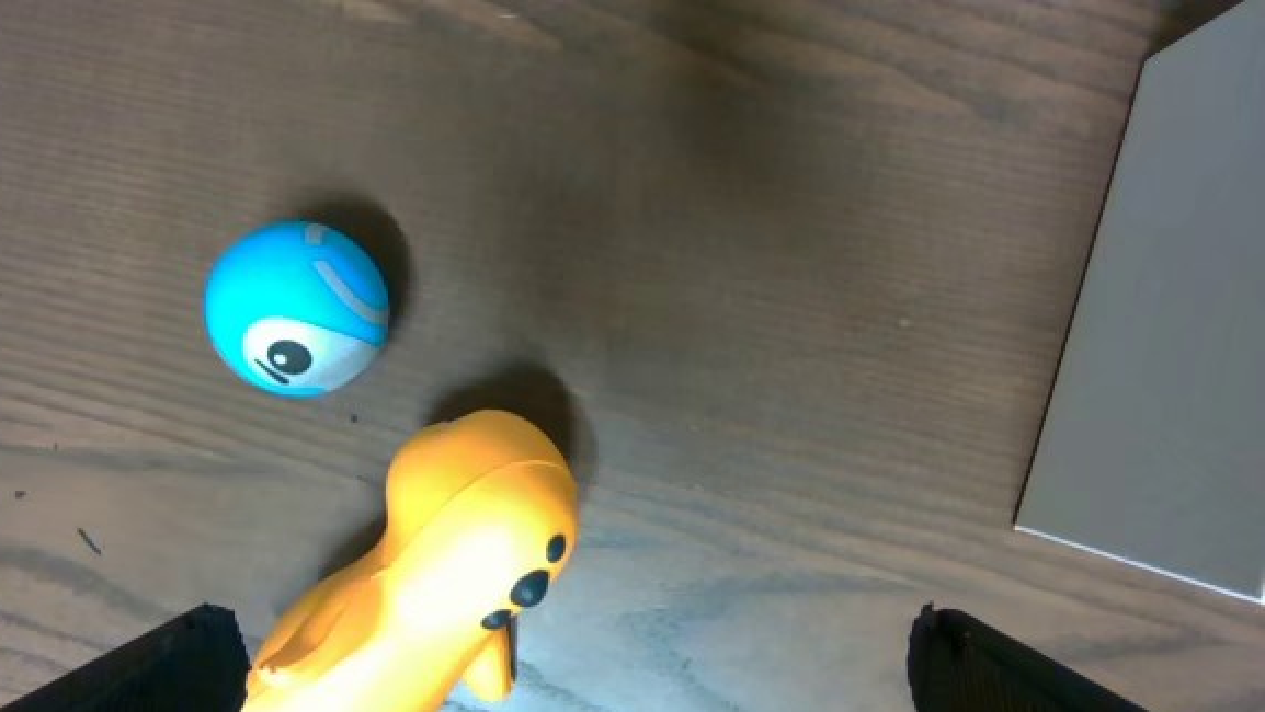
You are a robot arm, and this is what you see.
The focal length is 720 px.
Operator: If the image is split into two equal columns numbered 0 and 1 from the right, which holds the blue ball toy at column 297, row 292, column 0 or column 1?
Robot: Column 1
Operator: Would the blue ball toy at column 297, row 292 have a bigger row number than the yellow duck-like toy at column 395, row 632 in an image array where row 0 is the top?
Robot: No
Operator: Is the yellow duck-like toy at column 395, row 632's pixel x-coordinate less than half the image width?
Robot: Yes
